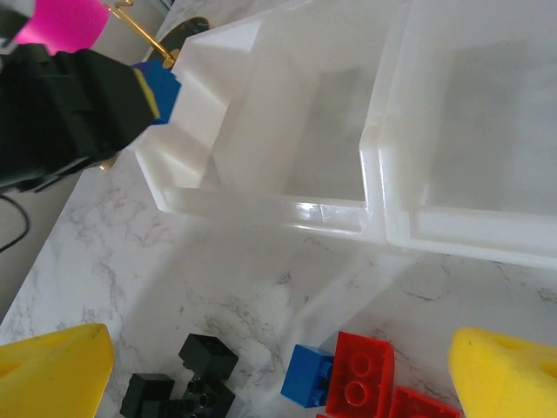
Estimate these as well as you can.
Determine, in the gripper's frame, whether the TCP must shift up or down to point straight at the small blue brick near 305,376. down
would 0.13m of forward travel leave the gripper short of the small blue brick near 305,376 no
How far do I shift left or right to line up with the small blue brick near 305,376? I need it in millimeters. right: 15mm
